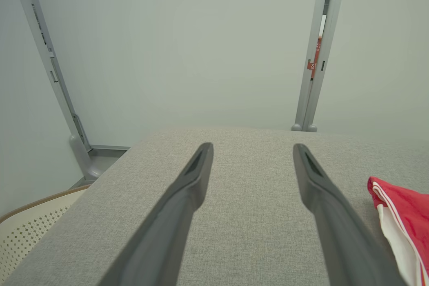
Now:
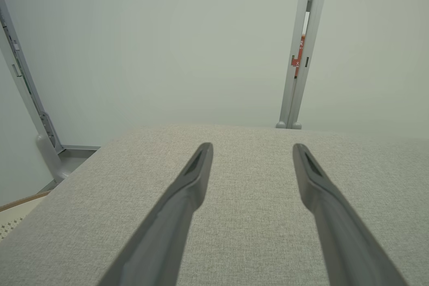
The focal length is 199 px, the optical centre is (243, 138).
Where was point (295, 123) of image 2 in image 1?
[310, 126]
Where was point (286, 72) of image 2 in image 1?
[302, 76]
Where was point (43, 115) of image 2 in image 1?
[74, 117]
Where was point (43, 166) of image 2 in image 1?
[74, 164]
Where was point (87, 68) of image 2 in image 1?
[114, 74]
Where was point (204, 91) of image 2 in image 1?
[222, 94]
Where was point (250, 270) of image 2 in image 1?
[271, 259]
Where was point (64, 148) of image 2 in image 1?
[91, 148]
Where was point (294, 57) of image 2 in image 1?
[310, 61]
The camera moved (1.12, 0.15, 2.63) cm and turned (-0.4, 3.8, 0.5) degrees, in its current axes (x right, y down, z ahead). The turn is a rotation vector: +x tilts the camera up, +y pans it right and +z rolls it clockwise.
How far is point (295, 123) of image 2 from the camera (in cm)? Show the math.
In image 1: (310, 126)
Lens distortion: small
Corrected for the turn = (310, 126) rotated by (0.4, -3.8, -0.5) degrees = (296, 124)
Shift in x = 296 - 295 = 1 px, too small to triangulate
Depth: about 84.4 cm
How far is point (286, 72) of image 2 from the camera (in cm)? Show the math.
In image 1: (302, 76)
Lens distortion: small
Corrected for the turn = (302, 76) rotated by (0.4, -3.8, -0.5) degrees = (287, 75)
Shift in y = 75 - 72 = 3 px, too small to triangulate
Depth: about 74.3 cm
